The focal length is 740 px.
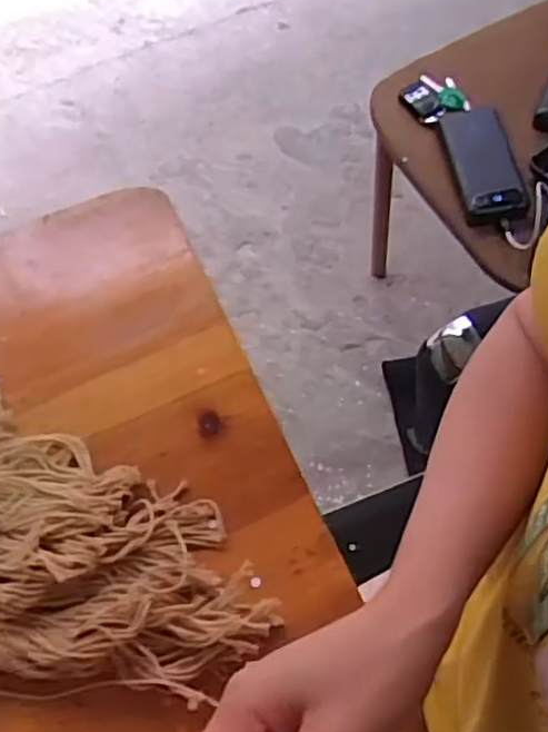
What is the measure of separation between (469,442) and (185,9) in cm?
150.2

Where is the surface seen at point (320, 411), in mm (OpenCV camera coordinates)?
(75, 73, 1175)

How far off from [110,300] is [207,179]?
0.976 meters

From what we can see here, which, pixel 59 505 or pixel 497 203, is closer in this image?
pixel 59 505

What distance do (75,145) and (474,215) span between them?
2.964 ft

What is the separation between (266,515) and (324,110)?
1205mm

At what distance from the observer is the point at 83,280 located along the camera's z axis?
481mm

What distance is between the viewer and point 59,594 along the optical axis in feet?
1.207

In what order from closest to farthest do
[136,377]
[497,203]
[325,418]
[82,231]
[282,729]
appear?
1. [282,729]
2. [136,377]
3. [82,231]
4. [497,203]
5. [325,418]

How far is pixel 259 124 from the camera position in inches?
57.74

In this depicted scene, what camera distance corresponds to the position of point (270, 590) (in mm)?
382

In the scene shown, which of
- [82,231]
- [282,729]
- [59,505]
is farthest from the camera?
[82,231]

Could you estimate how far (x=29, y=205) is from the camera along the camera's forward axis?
138.4 cm

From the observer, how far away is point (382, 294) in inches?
50.18

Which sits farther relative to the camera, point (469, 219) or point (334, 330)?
point (334, 330)

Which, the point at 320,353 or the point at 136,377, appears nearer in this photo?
the point at 136,377

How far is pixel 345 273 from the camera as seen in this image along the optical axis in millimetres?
1302

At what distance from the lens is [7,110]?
1.518 meters

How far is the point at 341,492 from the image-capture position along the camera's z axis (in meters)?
1.101

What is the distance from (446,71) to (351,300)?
431mm

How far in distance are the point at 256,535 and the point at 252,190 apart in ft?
3.570

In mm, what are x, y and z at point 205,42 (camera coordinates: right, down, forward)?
(-137, -652, 1562)

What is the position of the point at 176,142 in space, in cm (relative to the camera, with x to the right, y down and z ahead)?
(-18.3, -41.9, 144.4)
